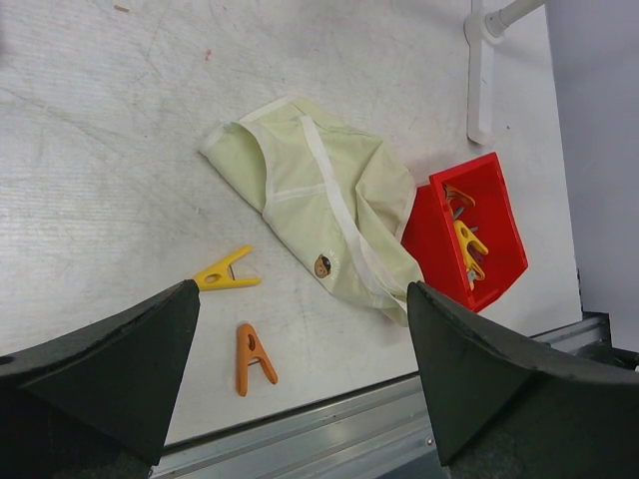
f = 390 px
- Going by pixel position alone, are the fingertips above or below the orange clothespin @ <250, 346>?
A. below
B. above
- B
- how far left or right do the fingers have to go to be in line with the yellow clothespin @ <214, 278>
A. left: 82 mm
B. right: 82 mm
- A
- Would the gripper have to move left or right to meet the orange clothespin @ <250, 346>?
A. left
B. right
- A
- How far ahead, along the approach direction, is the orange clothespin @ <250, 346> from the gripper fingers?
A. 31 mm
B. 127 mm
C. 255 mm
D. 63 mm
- D
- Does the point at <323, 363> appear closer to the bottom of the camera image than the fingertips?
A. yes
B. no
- A
